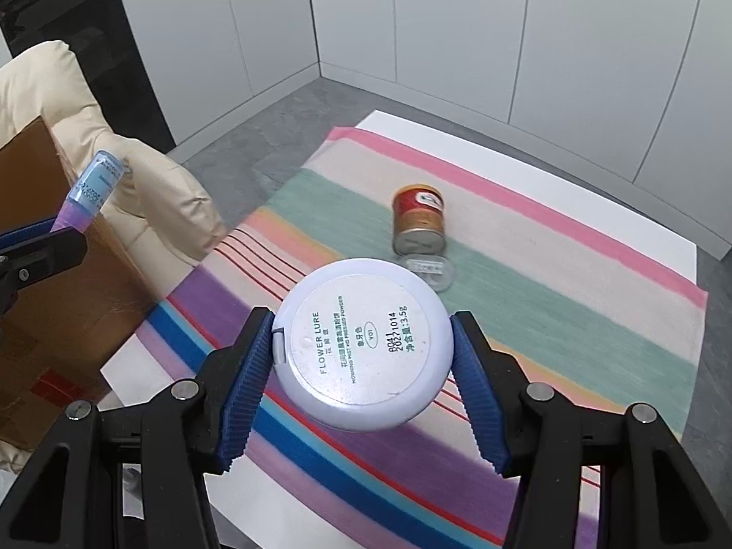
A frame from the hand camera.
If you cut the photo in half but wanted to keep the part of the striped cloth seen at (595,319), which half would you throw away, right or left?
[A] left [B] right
A
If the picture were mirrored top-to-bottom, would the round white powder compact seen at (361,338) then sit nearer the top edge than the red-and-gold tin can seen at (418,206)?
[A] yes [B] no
A
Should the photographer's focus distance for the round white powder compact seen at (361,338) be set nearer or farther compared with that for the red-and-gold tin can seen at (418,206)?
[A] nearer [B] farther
A
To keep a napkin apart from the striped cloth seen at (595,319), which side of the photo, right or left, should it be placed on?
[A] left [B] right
A
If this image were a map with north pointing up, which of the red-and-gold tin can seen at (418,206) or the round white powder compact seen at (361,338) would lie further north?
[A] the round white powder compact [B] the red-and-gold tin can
B
